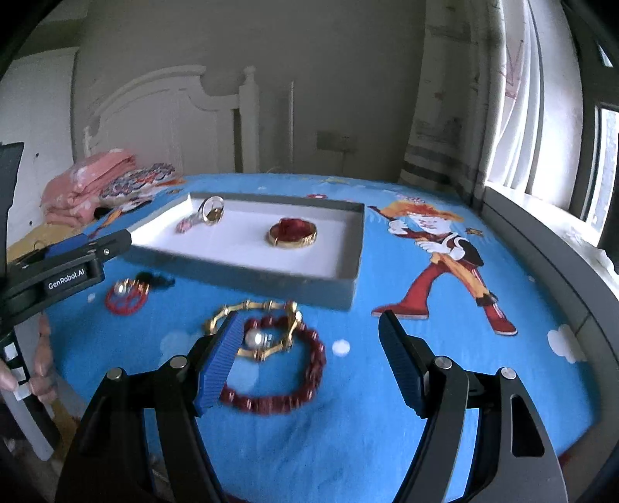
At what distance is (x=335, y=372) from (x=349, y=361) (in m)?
0.014

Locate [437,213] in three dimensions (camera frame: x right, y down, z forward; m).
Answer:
(0.240, -0.081, 0.405)

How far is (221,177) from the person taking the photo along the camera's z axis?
0.563m

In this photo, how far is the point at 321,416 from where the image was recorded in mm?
118

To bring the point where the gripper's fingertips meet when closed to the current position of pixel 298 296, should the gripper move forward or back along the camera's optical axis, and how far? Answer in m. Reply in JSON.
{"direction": "forward", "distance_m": 0.065}

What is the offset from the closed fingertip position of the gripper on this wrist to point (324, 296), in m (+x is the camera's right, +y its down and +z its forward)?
(0.009, -0.004, 0.059)

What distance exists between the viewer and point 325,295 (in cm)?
18.7

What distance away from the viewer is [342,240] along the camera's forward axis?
0.287m

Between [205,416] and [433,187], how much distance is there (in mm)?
751

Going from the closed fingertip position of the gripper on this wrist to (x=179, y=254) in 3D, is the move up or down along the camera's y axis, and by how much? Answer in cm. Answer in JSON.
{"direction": "up", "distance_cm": 3.7}

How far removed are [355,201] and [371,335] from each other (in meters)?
0.305

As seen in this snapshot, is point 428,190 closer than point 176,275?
No

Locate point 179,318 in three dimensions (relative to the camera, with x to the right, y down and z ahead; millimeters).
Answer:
(-113, 54, 177)

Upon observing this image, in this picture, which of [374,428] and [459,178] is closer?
[374,428]

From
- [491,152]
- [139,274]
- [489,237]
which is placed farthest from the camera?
[491,152]

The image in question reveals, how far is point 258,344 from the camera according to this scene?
153 mm

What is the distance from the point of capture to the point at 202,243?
0.278m

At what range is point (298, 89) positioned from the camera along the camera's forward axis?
83.7cm

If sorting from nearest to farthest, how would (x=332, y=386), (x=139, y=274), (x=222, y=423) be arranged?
(x=222, y=423) → (x=332, y=386) → (x=139, y=274)

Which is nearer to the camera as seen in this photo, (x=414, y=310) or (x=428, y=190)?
(x=414, y=310)

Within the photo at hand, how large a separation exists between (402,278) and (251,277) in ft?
0.488

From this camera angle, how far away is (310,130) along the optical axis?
929mm

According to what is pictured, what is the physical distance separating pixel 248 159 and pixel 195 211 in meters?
0.737

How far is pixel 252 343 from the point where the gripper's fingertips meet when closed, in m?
0.053

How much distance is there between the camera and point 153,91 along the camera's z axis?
85.0cm

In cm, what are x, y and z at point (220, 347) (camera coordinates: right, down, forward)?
(-3.6, 3.6, 8.4)

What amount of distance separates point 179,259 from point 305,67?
0.985m
